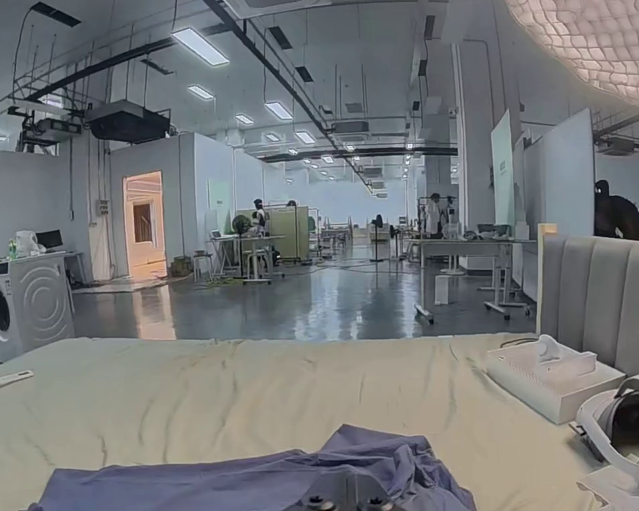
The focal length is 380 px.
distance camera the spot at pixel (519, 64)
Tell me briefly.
542.2 centimeters or so.

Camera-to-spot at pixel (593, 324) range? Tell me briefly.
Roughly 77.8 centimeters from the viewpoint.

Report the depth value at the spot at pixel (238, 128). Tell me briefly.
Maybe 733.5 centimeters.

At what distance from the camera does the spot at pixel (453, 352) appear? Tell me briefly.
Looks like 103.6 centimeters.

